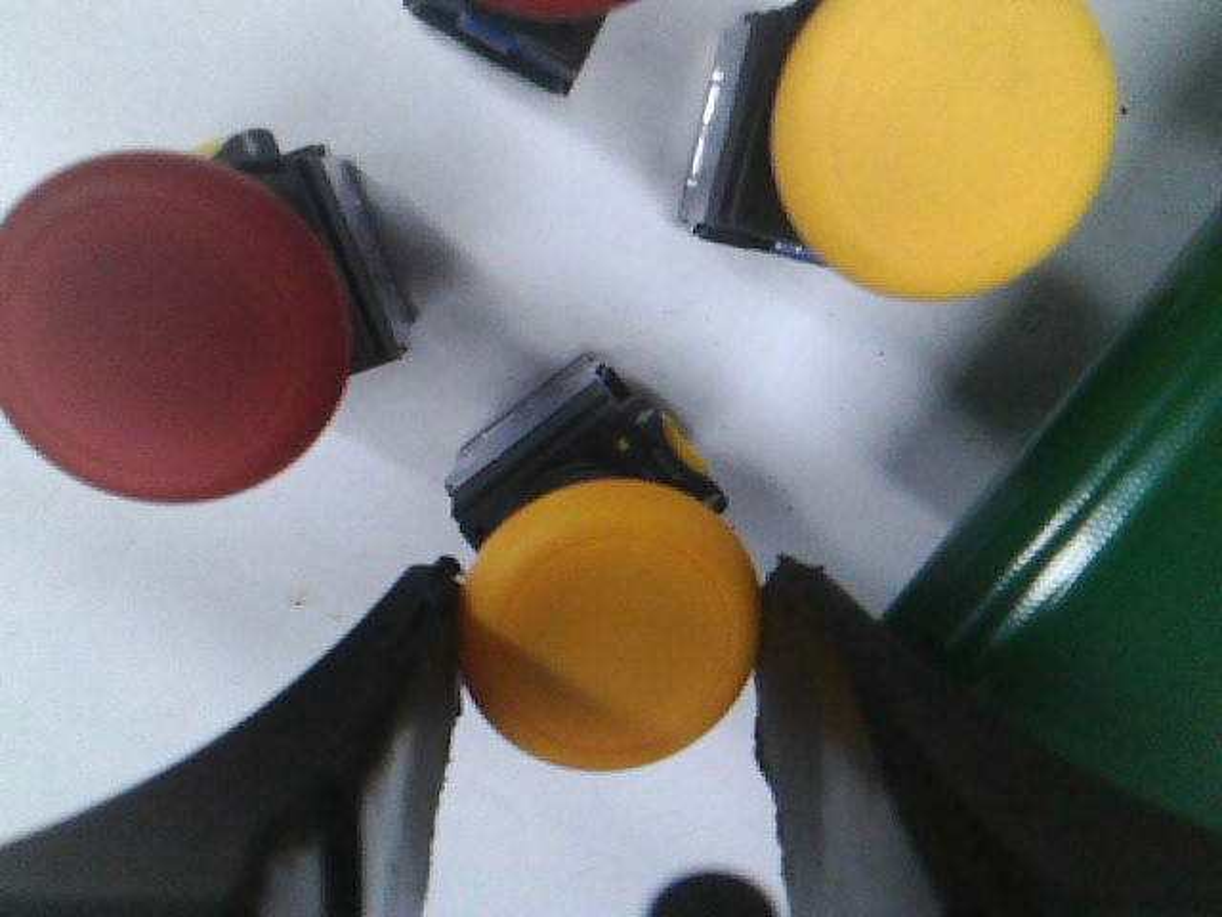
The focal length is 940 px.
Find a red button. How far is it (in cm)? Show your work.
Position in the image: (176, 333)
Opposite edges: (174, 155), (174, 499)
Size in the image = 499 − 155 = 344 px
Real size ≈ 3.7 cm
Depth = focal length × real size / size in the image = 940 × 3.7 / 344 = 10.1 cm
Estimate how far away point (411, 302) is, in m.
0.179
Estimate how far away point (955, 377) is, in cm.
19.2
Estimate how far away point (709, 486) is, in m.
0.155
